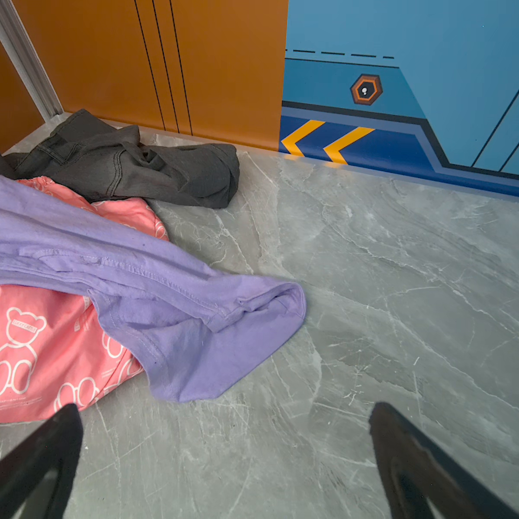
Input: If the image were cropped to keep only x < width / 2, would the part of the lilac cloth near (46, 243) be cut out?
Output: No.
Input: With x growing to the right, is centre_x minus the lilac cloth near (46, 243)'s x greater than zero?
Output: Yes.
